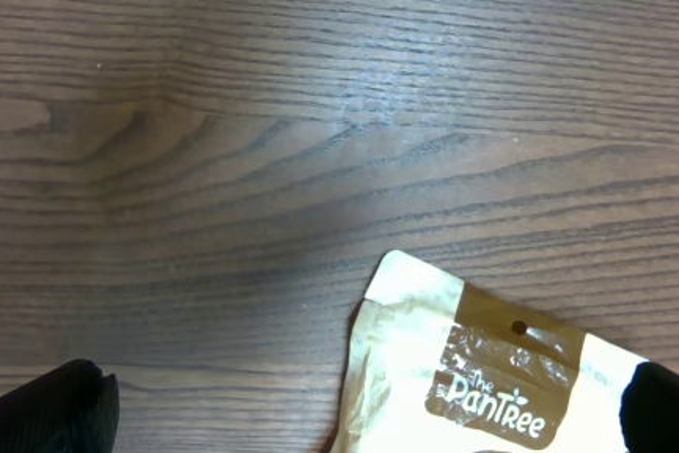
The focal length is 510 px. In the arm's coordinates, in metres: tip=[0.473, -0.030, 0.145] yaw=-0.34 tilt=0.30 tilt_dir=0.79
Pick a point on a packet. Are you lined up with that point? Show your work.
Packet: at (483, 390)
Where the gripper would land: (307, 223)
Offset right in the picture ≈ 0.081 m
Offset up in the picture ≈ -0.077 m
Picture right, in the arm's axes = (cos(yaw), sin(yaw)) = (cos(-0.34), sin(-0.34)) = (0.943, -0.333)
Picture up, in the arm's axes = (-sin(yaw), cos(yaw)) = (0.333, 0.943)
Move = offset right × picture right + offset up × picture up = 0.081 × (0.943, -0.333) + (-0.077) × (0.333, 0.943) = (0.051, -0.100) m
Target = tip + move = (0.473, -0.030) + (0.051, -0.100) = (0.524, -0.130) m
Distance to move = √(0.051² + (-0.100)²) = 0.112 m
Lined up (within 0.02 m)? 0.112 ≥ 0.02, so no
